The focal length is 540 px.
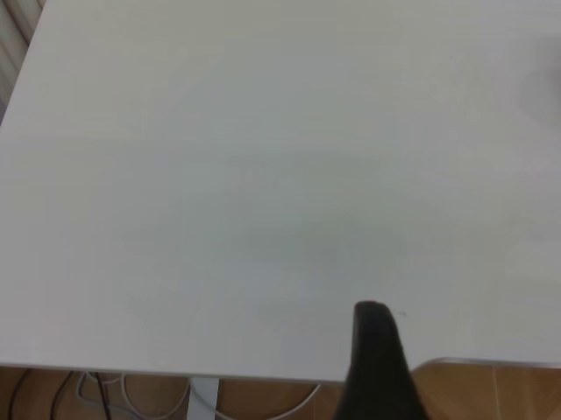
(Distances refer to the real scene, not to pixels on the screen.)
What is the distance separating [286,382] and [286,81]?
31.8cm

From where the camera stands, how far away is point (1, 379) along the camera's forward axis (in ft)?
4.199

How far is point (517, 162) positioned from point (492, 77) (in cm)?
10.7

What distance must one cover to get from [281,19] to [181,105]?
0.162 m

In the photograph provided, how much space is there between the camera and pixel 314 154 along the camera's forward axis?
54.8 centimetres

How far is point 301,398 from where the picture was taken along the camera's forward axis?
3.971 feet

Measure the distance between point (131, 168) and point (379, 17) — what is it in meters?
0.330

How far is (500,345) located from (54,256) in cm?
40.8

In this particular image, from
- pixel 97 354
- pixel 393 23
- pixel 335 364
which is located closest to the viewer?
pixel 335 364

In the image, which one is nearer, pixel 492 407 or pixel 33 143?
pixel 33 143

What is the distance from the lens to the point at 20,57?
63.7cm

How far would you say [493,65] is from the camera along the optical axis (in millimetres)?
593

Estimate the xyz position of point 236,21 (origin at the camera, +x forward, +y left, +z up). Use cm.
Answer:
(62.7, 5.8, 22.7)

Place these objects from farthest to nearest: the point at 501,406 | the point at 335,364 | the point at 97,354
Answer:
the point at 501,406
the point at 97,354
the point at 335,364

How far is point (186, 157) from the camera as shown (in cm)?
54.9

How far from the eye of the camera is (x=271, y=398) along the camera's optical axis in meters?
1.213

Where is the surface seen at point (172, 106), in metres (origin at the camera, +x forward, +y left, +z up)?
(0.576, 0.122, 0.118)

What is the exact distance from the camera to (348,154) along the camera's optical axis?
54.8 centimetres

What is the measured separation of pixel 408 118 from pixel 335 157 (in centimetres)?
9.2

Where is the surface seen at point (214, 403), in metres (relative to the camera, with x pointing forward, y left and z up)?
(1.205, 0.161, -0.419)

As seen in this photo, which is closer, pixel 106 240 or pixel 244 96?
pixel 106 240

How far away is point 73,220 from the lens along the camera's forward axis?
52.1 cm

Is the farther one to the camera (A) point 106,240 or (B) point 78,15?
(B) point 78,15
